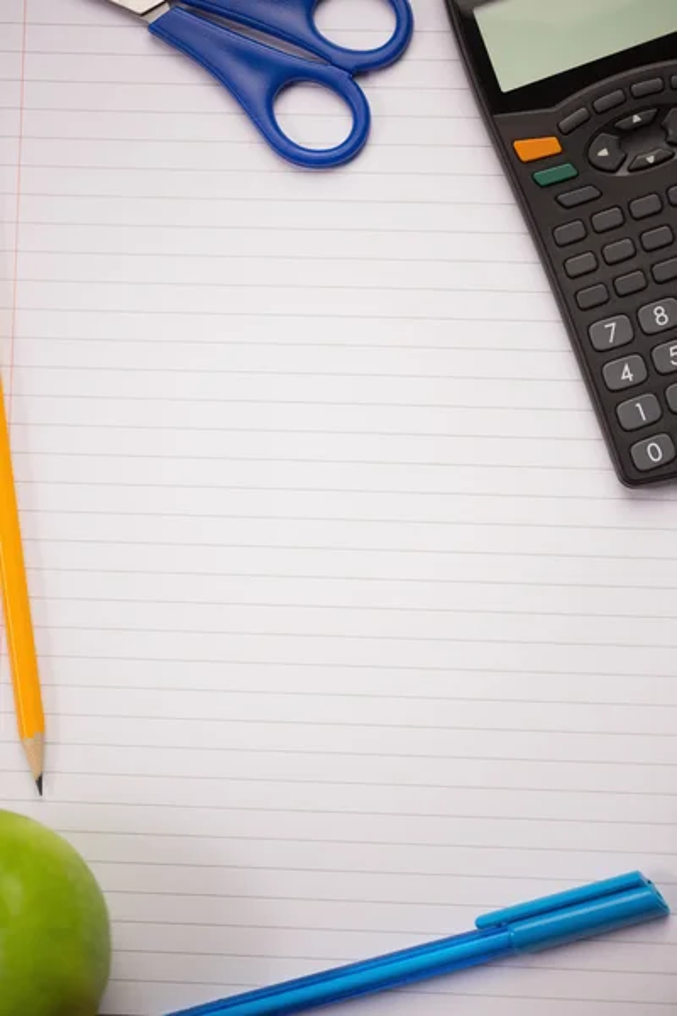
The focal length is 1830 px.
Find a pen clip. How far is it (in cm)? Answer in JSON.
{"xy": [577, 913], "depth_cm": 48.6}
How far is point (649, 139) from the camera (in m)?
0.54
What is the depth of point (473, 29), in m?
0.55
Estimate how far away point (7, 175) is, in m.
0.56
